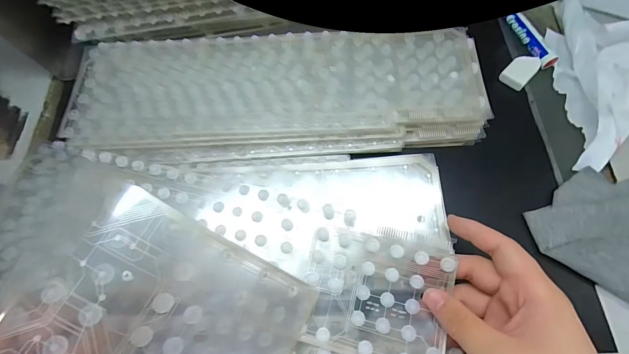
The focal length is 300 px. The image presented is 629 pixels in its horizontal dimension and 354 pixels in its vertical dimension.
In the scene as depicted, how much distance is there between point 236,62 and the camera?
1.053 ft

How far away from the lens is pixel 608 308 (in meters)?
0.25

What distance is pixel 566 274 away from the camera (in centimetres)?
25.9

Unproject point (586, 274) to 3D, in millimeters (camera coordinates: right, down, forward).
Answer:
(226, 81, 252)

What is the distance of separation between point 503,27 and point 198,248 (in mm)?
391

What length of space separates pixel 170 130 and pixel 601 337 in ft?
1.36

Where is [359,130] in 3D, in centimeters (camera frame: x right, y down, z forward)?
(4.2, -4.3, 28.3)

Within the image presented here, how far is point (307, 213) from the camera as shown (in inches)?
10.94

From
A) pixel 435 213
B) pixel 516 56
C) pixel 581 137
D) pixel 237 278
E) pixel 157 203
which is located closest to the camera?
pixel 157 203

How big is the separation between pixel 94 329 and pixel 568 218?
1.170 ft

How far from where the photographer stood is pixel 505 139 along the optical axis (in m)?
0.31

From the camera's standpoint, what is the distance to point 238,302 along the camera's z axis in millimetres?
200

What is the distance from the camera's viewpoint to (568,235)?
261 millimetres

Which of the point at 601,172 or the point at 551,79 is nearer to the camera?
the point at 601,172

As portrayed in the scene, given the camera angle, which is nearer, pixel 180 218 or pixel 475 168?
pixel 180 218

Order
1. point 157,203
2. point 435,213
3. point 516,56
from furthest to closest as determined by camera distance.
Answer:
point 516,56 → point 435,213 → point 157,203

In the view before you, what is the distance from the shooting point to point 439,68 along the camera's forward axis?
0.976 ft

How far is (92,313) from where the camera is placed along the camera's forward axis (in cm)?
15.9

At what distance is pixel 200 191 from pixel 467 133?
0.26 meters

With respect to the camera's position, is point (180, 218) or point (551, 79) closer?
point (180, 218)

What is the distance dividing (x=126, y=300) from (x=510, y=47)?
0.42 metres

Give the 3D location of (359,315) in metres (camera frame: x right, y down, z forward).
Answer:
(0.035, 0.108, 0.237)

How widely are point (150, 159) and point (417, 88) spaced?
10.76 inches
